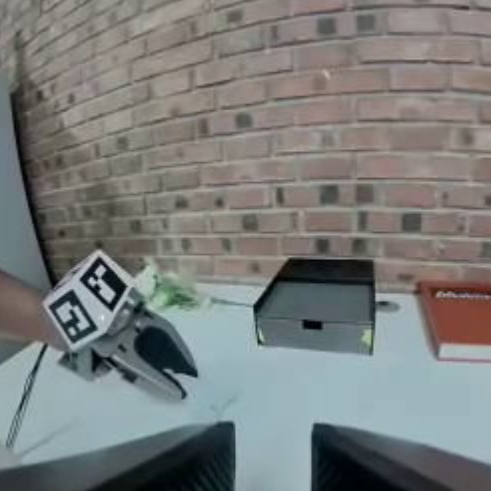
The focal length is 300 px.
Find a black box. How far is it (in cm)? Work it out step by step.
Location: (320, 304)
Opposite edges: (254, 307), (374, 307)
Size in pixels = 374 − 254 = 120 px
Real size ≈ 21.0 cm
Depth = focal length × real size ÷ size in pixels = 300 × 21.0 ÷ 120 = 52.5 cm
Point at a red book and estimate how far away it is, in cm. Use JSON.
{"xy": [470, 320], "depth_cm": 48.4}
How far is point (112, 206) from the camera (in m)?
0.824
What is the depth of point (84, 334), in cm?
28.9
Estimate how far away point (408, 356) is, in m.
0.468
